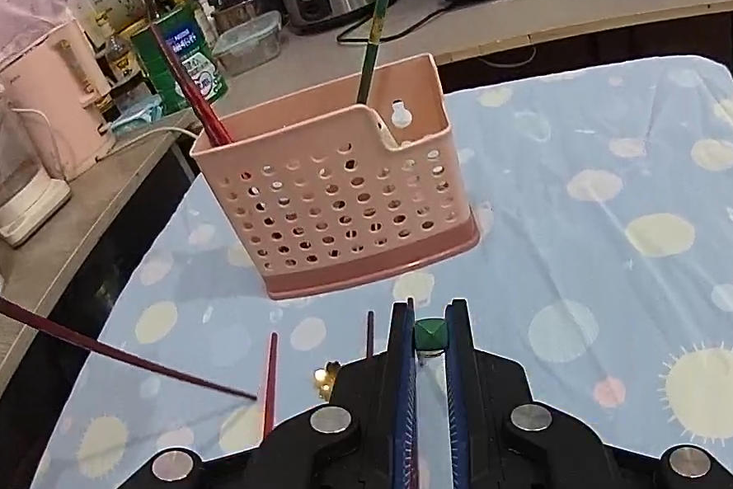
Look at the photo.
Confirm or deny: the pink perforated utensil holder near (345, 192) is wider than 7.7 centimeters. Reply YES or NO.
YES
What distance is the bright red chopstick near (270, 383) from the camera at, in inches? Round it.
13 inches
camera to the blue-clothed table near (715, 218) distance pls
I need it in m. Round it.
0.35 meters
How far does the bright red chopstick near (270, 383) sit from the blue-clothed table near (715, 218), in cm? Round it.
36 centimeters
